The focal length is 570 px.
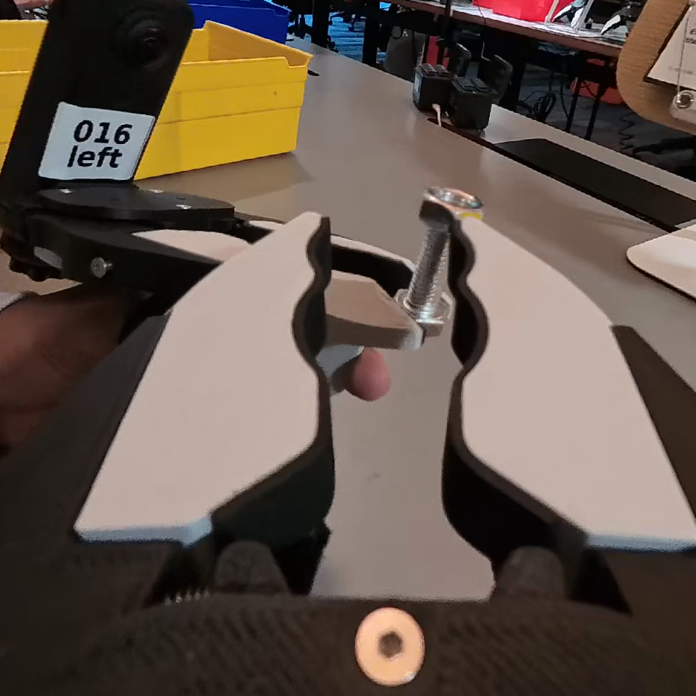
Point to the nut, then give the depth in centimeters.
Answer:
[426,310], 16.2 centimeters

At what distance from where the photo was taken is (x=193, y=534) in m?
0.07

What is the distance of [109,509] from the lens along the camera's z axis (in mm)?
72

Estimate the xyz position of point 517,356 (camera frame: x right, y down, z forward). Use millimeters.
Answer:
(27, 0, 88)

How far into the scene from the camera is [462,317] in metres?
0.10

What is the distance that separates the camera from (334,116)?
72.2 centimetres

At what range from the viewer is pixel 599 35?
1.87 m

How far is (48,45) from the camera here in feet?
0.63

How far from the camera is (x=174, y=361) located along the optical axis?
0.09 m

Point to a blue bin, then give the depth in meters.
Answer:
(250, 13), 0.905 meters

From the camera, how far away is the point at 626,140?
311.4 cm
